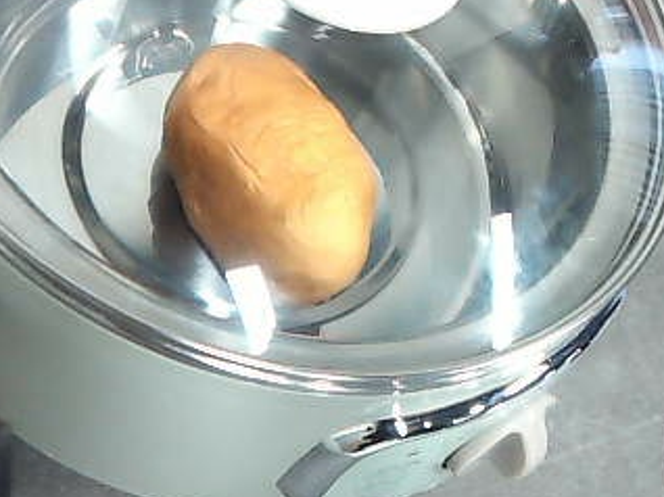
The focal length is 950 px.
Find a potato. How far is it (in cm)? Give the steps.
Location: (274, 176)
Opposite edges: (191, 67), (349, 283)
Span in pixels = sqrt((349 - 191)^2 + (283 - 67)^2) = 268 px
True span ≈ 8.6 cm
Depth = focal length * true span / span in pixels = 950 * 8.6 / 268 = 30.5 cm
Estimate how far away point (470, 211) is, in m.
0.379
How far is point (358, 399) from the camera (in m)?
0.228
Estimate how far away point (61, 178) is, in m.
0.334
